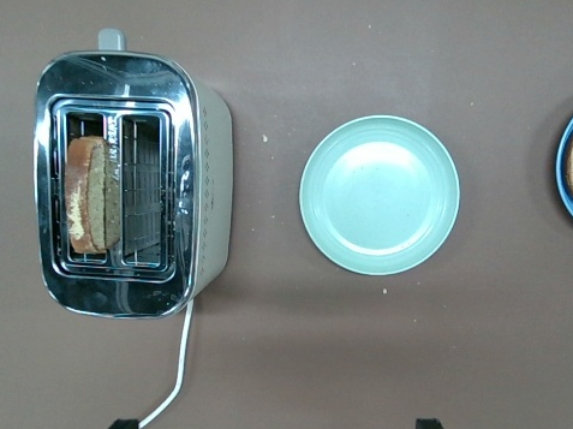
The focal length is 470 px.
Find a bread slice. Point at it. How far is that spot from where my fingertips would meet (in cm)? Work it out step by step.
Where the fingertips would meet: pixel (279, 428), depth ≈ 16.4 cm
Bread slice: pixel (93, 202), depth ≈ 39.8 cm
Ahead = object depth − fingertip depth = 39.8 − 16.4 = 23.4 cm
Right of the fingertips ≈ -17.5 cm
Down from the fingertips ≈ -10.6 cm
Total distance = √(ahead² + right² + down²) = √(23.4² + (-17.5)² + (-10.6)²) = 31.1 cm
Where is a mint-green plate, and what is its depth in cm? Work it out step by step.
Pixel: (378, 186)
Opposite edges: (300, 195), (459, 195)
Size in pixels = 459 − 300 = 159 px
Real size ≈ 19.8 cm
Depth = focal length × real size / size in pixels = 470 × 19.8 / 159 = 58.5 cm
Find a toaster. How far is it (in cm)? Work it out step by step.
Pixel: (162, 124)
Opposite edges: (133, 52), (133, 316)
Size in pixels = 316 − 52 = 264 px
Real size ≈ 24.3 cm
Depth = focal length × real size / size in pixels = 470 × 24.3 / 264 = 43.3 cm
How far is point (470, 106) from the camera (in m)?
0.583
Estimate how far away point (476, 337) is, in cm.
63.1
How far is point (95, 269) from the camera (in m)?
0.440
